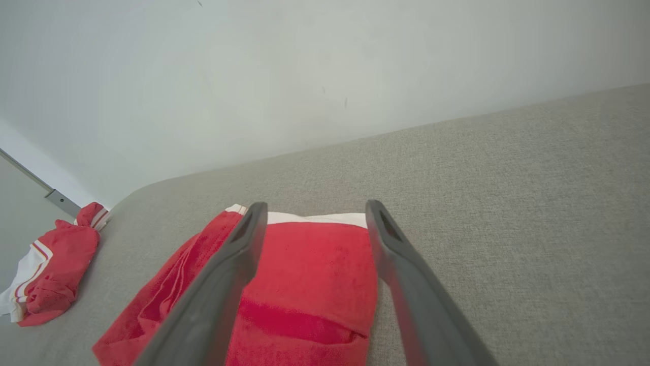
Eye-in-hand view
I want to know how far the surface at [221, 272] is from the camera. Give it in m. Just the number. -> 0.075
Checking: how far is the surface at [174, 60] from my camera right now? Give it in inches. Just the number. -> 20.2
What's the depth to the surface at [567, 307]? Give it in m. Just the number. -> 0.143
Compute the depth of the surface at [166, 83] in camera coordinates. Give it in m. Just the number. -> 0.555
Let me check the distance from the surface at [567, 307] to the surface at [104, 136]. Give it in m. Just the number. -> 1.022
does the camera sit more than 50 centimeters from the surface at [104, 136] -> Yes
